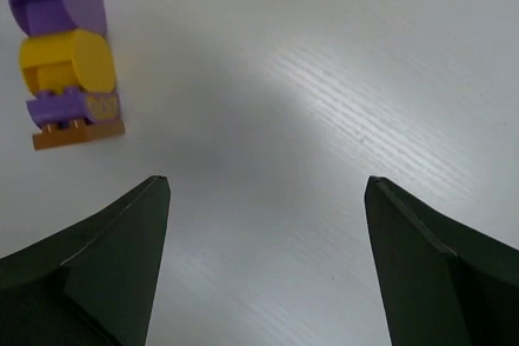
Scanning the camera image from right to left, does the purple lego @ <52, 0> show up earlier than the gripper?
No
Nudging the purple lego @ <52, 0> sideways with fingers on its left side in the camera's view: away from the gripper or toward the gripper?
Toward the gripper
